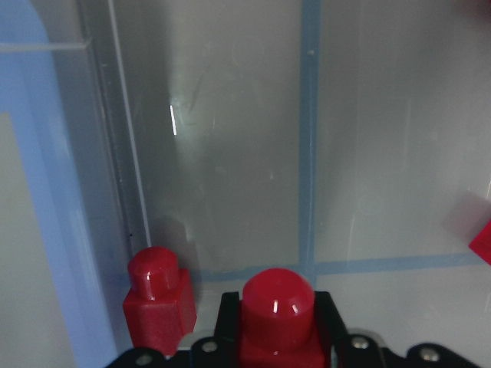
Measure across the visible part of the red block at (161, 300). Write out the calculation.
Physical span ≈ 4.0 cm
Endpoints: (124, 307), (192, 295)
Apparent span = sqrt((192 - 124)^2 + (307 - 295)^2) = 69 px
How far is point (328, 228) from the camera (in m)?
0.217
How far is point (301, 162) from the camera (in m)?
0.203
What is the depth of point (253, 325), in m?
0.123
